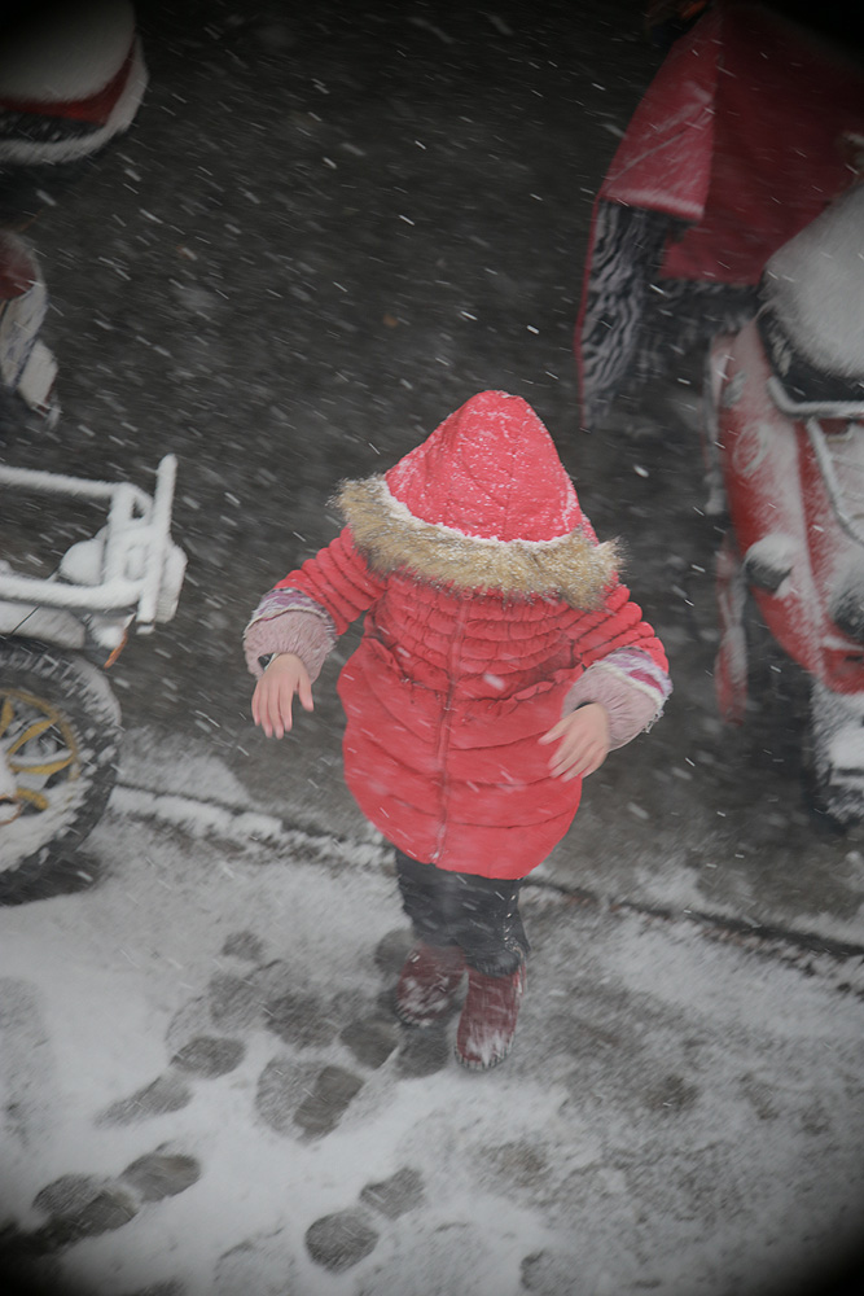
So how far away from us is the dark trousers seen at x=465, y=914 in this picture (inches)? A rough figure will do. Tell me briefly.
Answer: The camera sees the dark trousers seen at x=465, y=914 at a depth of 48 inches.
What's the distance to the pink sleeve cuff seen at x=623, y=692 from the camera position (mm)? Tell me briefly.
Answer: The pink sleeve cuff seen at x=623, y=692 has a depth from the camera of 985 millimetres.
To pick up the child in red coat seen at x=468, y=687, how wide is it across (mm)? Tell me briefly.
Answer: Measured across, the child in red coat seen at x=468, y=687 comes to 486 millimetres.
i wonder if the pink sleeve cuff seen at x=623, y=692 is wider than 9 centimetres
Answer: Yes
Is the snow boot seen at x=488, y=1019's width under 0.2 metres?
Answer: Yes
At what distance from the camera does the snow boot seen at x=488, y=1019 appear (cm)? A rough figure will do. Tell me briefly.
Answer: The range from the camera to the snow boot seen at x=488, y=1019 is 124 centimetres.
